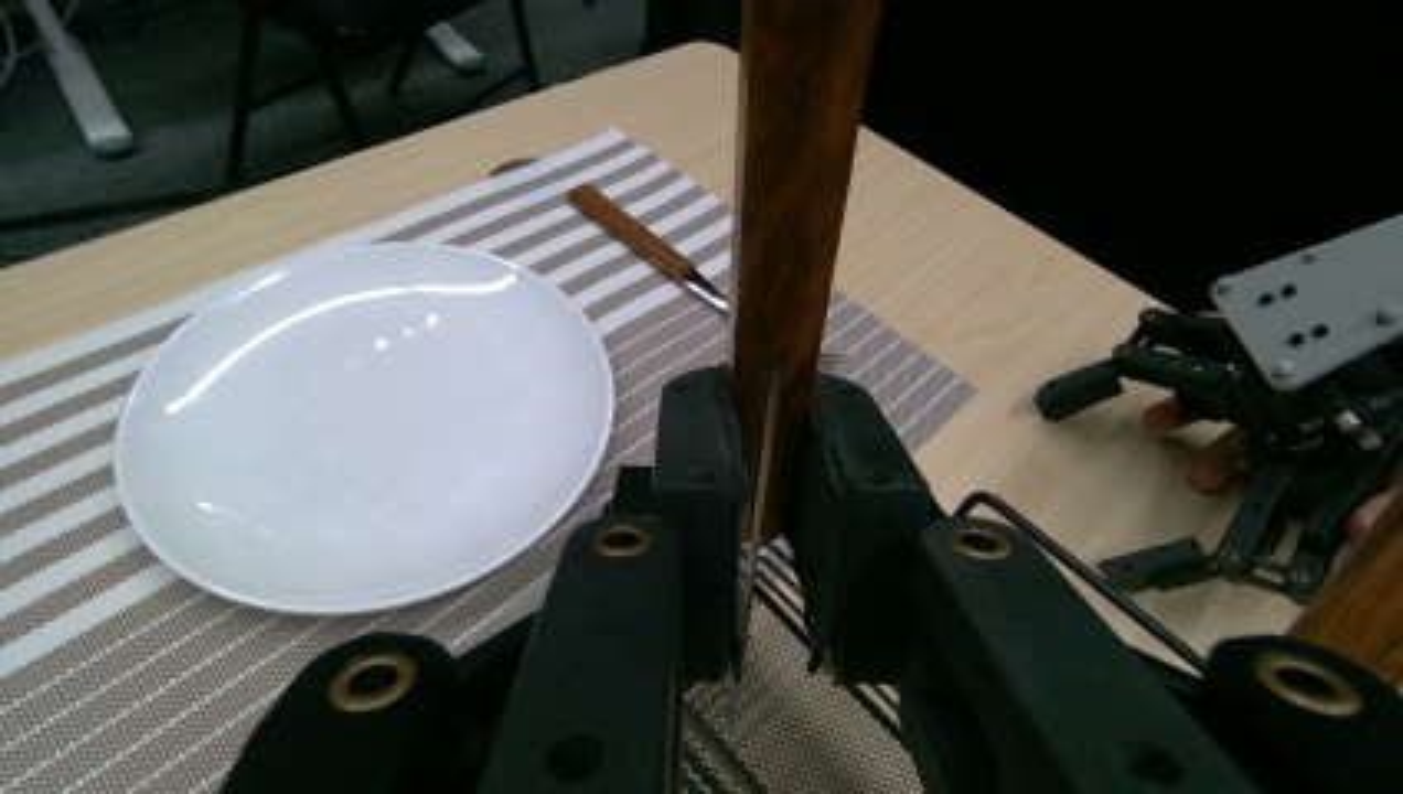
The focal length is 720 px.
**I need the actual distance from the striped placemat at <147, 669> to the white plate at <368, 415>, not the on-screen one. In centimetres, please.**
Best guess: 12.2 cm.

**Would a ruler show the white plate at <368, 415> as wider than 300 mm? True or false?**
False

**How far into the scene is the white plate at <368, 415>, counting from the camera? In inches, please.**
Estimated at 12.7 in.

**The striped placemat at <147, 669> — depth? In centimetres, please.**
24.9 cm from the camera.

